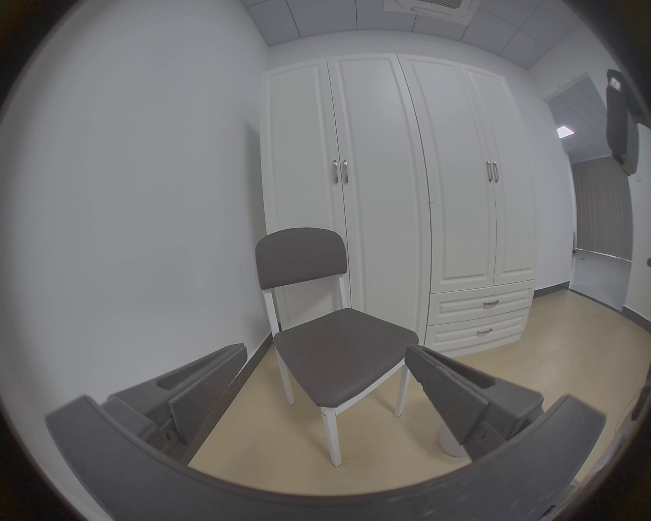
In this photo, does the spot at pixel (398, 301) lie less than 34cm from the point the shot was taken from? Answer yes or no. no
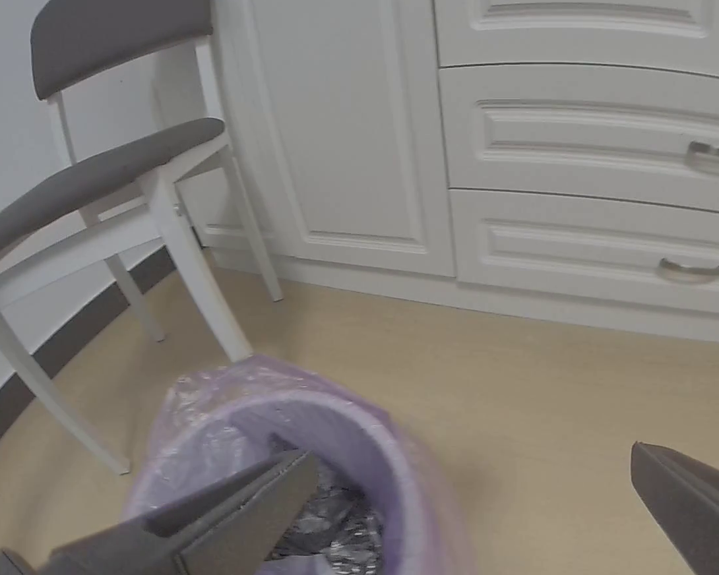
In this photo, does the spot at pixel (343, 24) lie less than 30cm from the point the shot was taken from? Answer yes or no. no
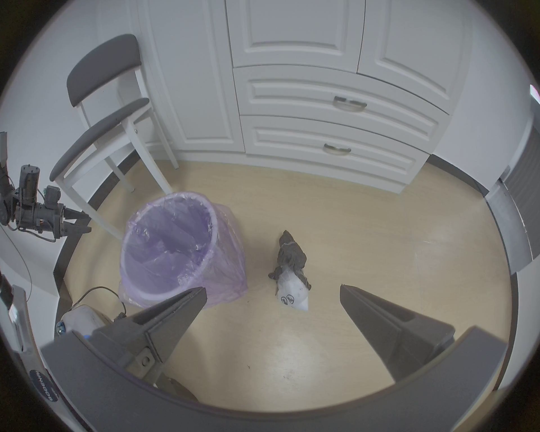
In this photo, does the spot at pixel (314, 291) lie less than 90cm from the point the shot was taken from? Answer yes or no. yes
